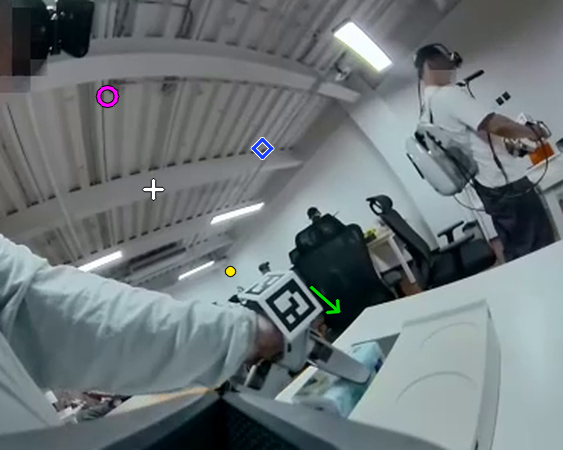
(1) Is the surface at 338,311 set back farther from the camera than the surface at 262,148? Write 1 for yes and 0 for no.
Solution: 0
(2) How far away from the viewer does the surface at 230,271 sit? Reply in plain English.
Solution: The surface at 230,271 sits about 5.15 meters away.
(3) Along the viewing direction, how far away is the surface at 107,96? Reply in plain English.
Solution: The camera is 1.73 meters from the surface at 107,96.
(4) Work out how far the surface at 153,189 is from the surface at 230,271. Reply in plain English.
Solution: Close to 2.91 meters.
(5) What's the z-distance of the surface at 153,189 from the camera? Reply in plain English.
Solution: The camera is 2.76 meters from the surface at 153,189.
